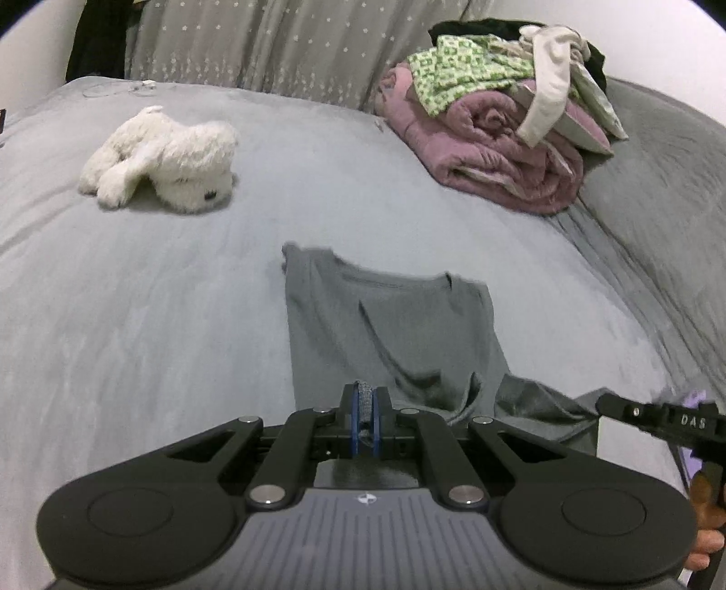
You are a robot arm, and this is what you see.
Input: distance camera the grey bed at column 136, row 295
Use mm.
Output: Maybe 290 millimeters.
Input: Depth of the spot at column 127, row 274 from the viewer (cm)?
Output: Maybe 30.3 centimeters.
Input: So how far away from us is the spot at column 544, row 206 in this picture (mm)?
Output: That's 926 millimeters.
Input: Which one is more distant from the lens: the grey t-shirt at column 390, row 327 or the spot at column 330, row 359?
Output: I think the grey t-shirt at column 390, row 327.
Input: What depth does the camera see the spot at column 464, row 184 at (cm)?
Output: Depth: 83.5 centimeters.
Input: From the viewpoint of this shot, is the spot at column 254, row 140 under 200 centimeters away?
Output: Yes.
